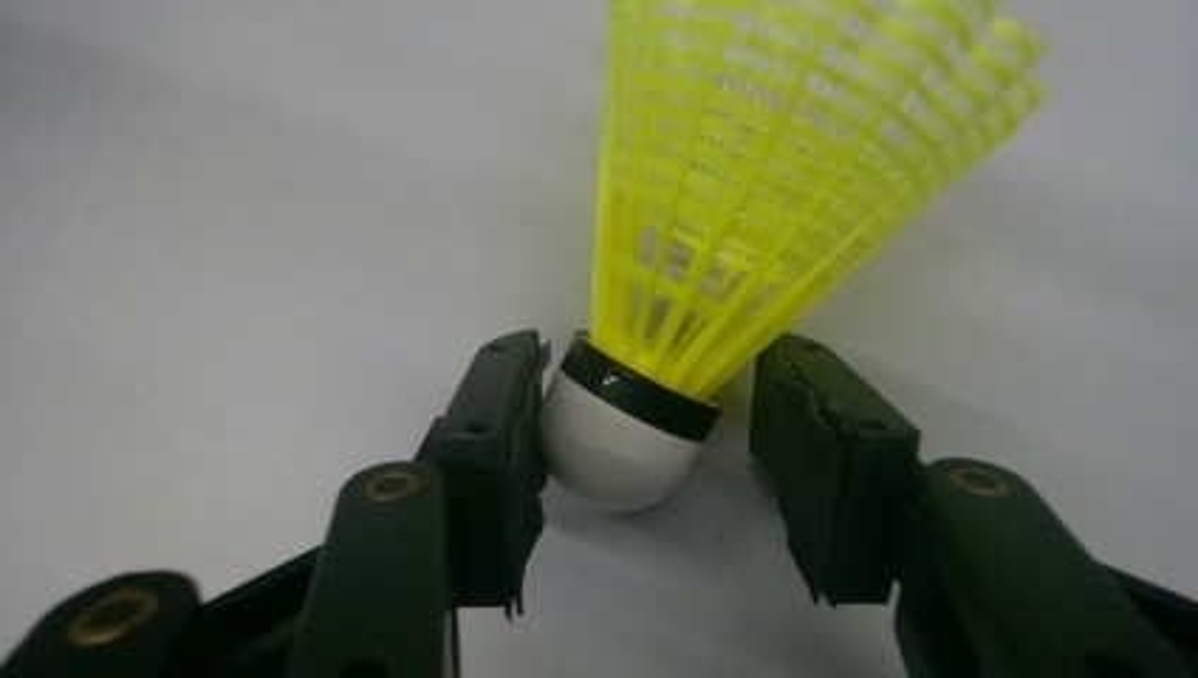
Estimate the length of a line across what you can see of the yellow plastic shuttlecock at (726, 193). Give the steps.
Actual size ≈ 3.7 cm
Edges: (609, 81), (828, 290)
Size in pixels = sqrt((828 - 609)^2 + (290 - 81)^2) = 303 px
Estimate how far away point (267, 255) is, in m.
0.130
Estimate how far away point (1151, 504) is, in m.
0.100
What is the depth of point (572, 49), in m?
0.134
